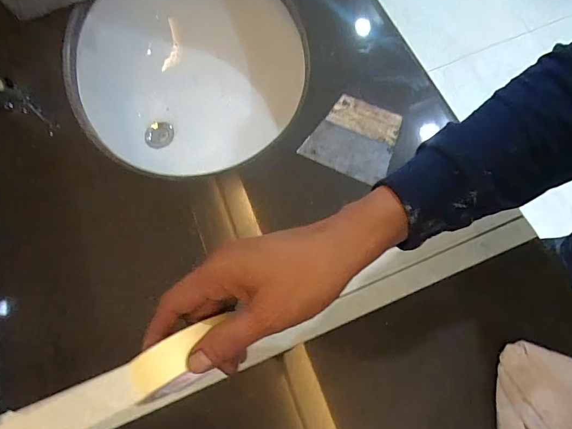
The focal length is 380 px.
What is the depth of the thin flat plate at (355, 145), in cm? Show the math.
Opposite edges: (306, 138), (387, 173)
Real size ≈ 10.9 cm
Size in pixels = √((387 - 306)² + (173 - 138)²) = 88 px
Depth = focal length × real size / size in pixels = 380 × 10.9 / 88 = 47.1 cm
